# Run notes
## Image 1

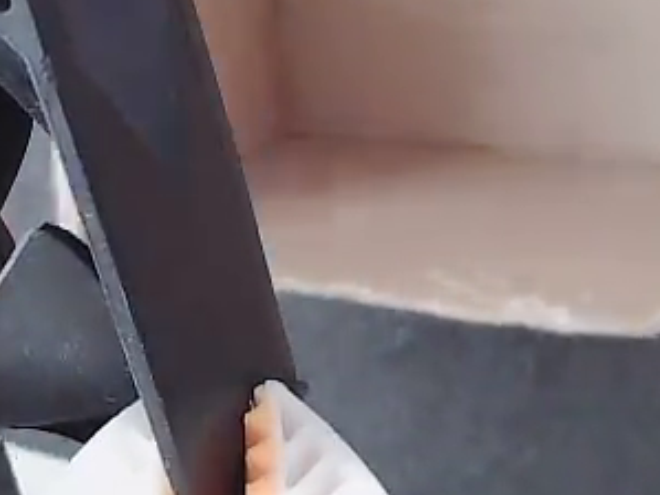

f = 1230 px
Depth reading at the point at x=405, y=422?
Approximately 331 millimetres.

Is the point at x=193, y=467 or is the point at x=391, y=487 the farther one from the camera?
It would be the point at x=391, y=487.

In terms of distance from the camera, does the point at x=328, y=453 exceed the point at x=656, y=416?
no

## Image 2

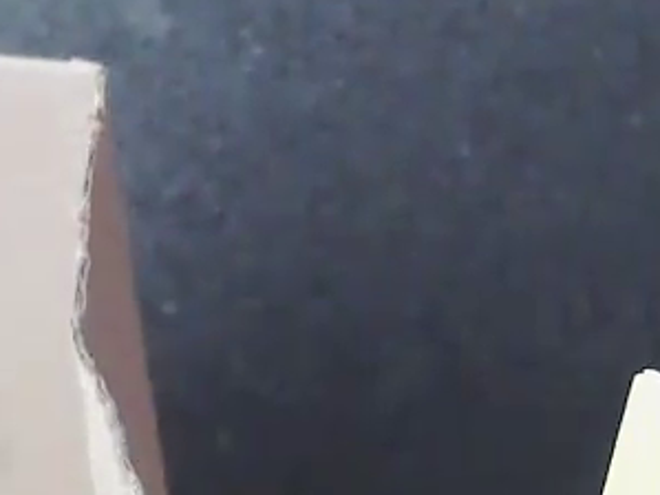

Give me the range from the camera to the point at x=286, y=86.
It's 338 millimetres away.

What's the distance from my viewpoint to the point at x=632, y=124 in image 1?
It's roughly 274 millimetres from the lens.

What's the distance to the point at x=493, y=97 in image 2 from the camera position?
Somewhere near 319 millimetres.

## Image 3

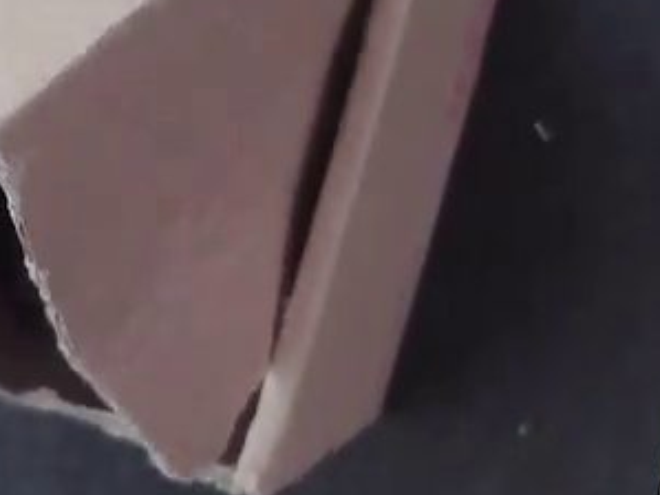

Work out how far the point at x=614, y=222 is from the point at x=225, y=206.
They're about 136 millimetres apart.

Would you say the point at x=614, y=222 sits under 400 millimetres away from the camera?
yes

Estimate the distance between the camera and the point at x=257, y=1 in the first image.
It's 294 millimetres away.

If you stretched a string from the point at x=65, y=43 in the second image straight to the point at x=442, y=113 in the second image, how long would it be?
approx 120 millimetres

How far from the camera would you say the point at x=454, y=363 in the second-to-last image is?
About 317 millimetres.

